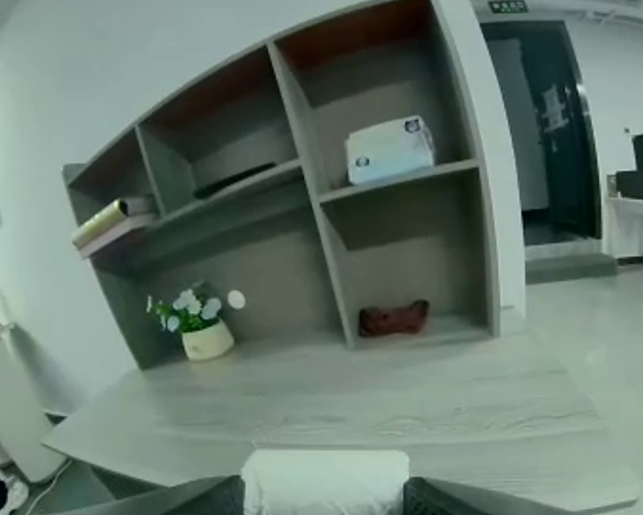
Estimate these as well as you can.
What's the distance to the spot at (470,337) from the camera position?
0.41 meters.
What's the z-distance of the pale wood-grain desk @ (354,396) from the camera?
0.34 meters.
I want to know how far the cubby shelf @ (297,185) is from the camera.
0.57 meters.
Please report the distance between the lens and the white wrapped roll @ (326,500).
0.07 meters.
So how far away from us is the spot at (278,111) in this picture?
0.56 meters.
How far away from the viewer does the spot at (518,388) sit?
0.26 meters.
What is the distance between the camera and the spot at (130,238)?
0.60 meters.
